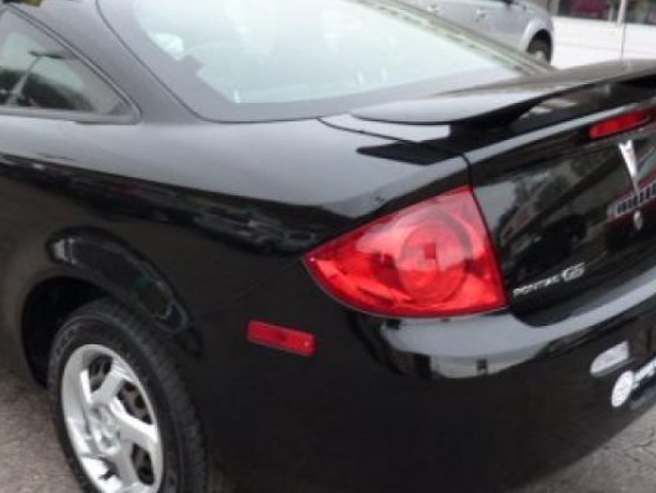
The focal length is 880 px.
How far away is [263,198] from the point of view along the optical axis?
2.00 meters

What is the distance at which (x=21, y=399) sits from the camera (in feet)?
10.5

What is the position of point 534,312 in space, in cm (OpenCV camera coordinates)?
(46, 15, 204)

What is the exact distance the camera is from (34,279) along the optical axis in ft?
8.25

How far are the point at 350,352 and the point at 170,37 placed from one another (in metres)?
1.18

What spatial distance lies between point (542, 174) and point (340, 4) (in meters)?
1.37

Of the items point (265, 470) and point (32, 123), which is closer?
point (265, 470)

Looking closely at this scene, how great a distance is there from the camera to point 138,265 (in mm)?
2210

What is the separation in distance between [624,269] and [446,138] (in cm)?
65

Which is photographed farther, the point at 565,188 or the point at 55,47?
the point at 55,47

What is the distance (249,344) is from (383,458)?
15.2 inches

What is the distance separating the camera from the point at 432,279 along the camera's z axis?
191 centimetres

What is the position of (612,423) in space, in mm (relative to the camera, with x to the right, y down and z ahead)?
(695, 433, 2267)

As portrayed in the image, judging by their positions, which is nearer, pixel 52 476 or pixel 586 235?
pixel 586 235

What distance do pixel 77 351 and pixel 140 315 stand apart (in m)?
0.34

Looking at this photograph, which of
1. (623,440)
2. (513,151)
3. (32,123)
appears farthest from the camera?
(623,440)

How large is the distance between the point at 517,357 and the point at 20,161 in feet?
4.90

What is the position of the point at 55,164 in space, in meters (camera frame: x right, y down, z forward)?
(-0.76, -0.23, 2.40)

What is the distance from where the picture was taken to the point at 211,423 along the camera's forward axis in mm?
2168

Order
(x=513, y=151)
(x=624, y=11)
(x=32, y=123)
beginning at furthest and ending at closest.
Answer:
(x=624, y=11)
(x=32, y=123)
(x=513, y=151)

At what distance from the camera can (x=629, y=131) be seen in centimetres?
235

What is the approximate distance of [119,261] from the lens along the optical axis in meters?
2.24

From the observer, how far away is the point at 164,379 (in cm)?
220
